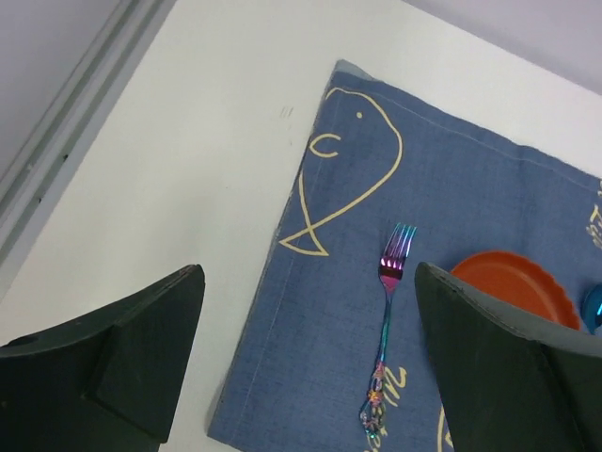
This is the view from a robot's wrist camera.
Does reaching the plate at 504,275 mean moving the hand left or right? right
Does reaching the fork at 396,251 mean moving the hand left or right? right
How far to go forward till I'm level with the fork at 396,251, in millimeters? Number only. 148
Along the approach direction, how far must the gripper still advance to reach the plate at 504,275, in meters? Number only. 0.141
